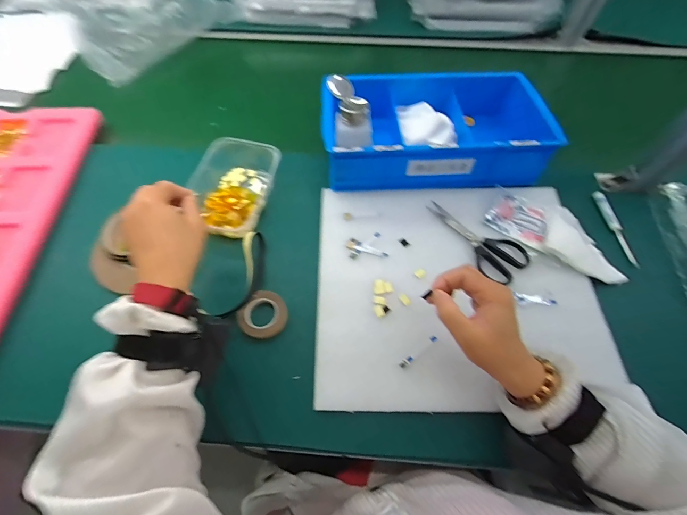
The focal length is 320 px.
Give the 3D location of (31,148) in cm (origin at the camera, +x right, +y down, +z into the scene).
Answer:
(-53.8, -18.8, 55.2)

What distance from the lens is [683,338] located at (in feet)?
1.341

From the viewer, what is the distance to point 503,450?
330 millimetres

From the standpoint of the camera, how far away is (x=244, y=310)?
42.5cm

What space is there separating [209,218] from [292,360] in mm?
244

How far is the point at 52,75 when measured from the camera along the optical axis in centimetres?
68.6

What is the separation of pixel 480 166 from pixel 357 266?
245mm

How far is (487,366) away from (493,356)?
1.6 centimetres

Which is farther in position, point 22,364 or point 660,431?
point 22,364

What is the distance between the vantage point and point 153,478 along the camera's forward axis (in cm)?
28.3

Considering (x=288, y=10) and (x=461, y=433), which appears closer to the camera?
(x=461, y=433)

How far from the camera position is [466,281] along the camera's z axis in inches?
12.98

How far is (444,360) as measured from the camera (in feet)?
1.286

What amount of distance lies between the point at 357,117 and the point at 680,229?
1.559 feet

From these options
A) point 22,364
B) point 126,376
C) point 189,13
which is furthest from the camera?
point 189,13

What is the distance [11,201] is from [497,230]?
0.751 meters

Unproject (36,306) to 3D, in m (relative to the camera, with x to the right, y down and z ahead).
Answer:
(-0.432, 0.069, 0.452)

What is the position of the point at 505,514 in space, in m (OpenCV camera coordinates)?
(0.134, 0.213, 0.266)

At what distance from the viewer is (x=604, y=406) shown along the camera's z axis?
31.0 cm

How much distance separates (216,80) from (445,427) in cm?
89.0

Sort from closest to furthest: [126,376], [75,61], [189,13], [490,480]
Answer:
[126,376] < [490,480] < [75,61] < [189,13]

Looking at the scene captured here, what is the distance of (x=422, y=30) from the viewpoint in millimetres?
788

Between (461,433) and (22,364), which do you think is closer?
(461,433)
